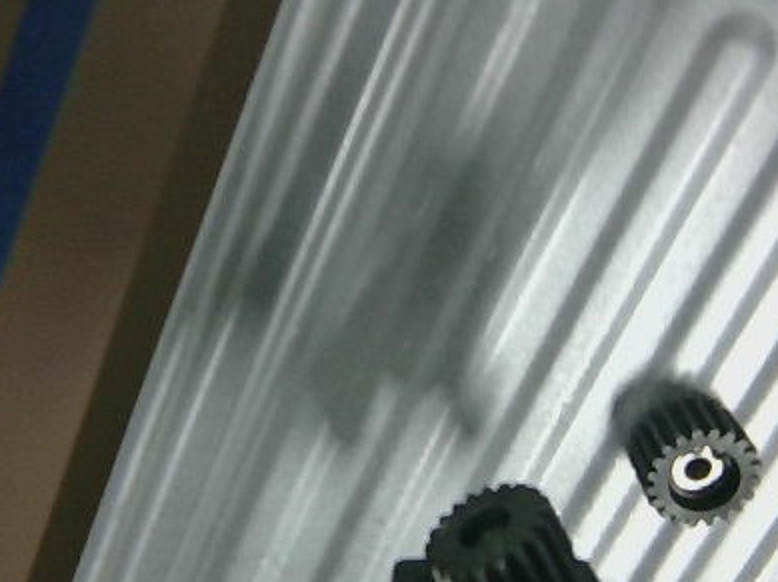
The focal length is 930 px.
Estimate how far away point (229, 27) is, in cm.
15.1
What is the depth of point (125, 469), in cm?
17.6
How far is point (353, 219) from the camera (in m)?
0.161
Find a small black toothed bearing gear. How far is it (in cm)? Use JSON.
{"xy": [697, 465], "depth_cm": 17.3}
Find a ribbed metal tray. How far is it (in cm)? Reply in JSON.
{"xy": [631, 93], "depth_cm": 15.6}
